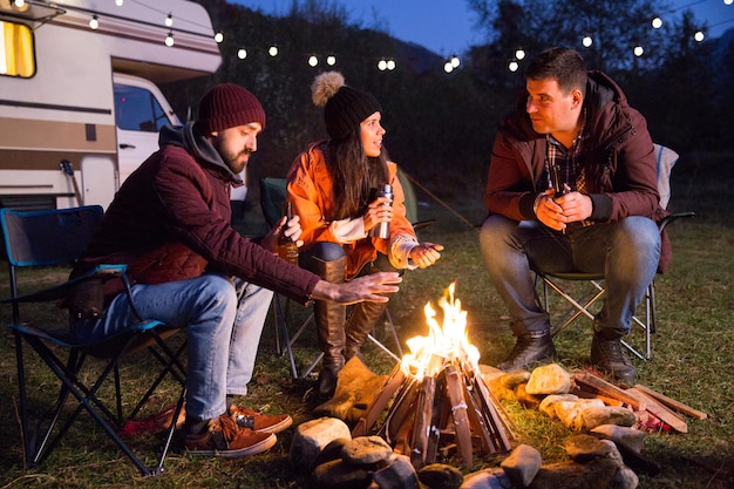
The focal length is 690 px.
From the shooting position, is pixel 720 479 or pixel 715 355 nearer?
pixel 720 479

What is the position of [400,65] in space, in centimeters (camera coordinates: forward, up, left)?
(1619, 423, -79)

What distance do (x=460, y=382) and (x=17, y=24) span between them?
5.80 metres

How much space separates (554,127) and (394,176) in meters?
0.79

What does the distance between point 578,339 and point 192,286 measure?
2.36 metres

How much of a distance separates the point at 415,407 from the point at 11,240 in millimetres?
1596

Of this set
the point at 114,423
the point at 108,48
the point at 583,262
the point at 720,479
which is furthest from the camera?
the point at 108,48

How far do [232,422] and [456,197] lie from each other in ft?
38.1

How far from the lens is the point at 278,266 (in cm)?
229

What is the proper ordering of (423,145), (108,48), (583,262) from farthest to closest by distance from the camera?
(423,145) → (108,48) → (583,262)

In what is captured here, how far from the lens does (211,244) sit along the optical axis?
228cm

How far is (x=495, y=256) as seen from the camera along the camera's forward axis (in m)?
3.33

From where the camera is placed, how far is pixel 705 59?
1731cm

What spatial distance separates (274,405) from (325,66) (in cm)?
1364

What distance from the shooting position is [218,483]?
7.42 ft

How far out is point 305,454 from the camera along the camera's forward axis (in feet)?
7.50

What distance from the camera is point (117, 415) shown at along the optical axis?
2.83 metres

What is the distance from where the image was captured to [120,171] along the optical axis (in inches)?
293

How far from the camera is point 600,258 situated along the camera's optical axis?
321 cm

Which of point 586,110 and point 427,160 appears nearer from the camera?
point 586,110

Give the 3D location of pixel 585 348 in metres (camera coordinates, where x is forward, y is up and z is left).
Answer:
(3.65, -0.56, -1.16)

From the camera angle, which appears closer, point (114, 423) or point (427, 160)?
point (114, 423)

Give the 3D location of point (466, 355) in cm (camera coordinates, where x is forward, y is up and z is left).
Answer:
(245, -40, -35)
